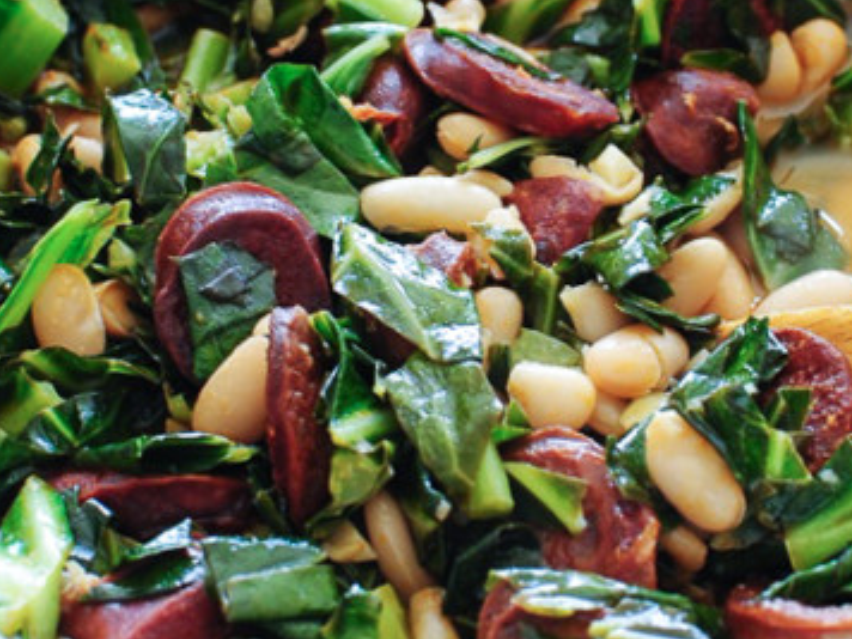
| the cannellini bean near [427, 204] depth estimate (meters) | 0.513 |
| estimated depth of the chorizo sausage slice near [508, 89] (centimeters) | 53.0 |
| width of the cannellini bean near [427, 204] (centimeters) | 0.9 |
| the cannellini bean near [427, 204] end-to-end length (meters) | 0.021 |
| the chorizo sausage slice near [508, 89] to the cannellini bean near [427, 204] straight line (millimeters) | 29 |
